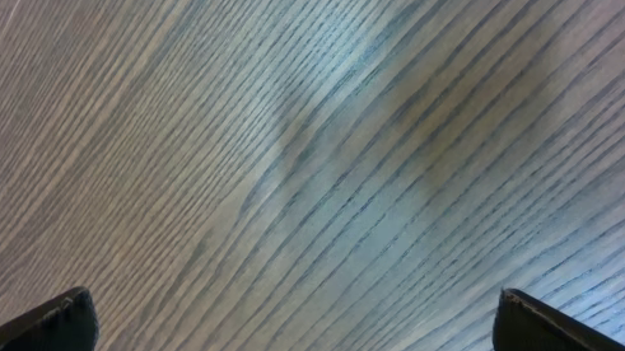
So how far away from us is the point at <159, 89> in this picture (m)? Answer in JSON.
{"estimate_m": 0.222}
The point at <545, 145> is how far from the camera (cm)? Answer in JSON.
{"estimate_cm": 19.3}
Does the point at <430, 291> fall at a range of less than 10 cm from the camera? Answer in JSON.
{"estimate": false}
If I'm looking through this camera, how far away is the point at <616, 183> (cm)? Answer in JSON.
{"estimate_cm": 19.2}
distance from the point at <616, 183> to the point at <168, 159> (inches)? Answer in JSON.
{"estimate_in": 8.8}
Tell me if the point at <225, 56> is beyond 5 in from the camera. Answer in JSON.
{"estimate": true}
